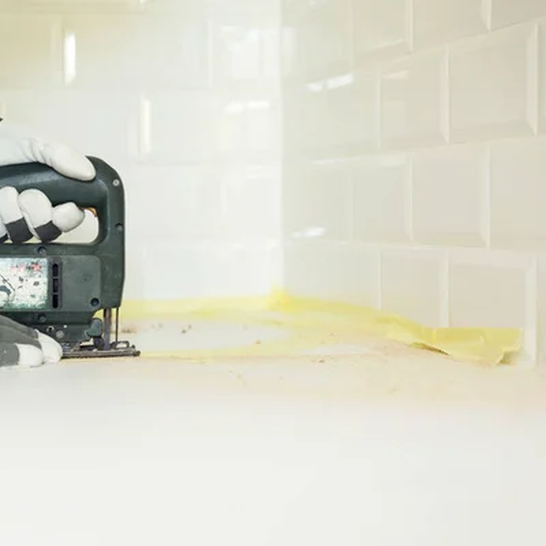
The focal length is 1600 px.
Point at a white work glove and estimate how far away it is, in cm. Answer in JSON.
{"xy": [29, 202], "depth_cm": 169.4}
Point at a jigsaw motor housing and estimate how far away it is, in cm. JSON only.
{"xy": [37, 264], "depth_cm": 173.8}
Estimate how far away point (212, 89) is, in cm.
244.1
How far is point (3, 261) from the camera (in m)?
1.73
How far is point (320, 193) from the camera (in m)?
2.32
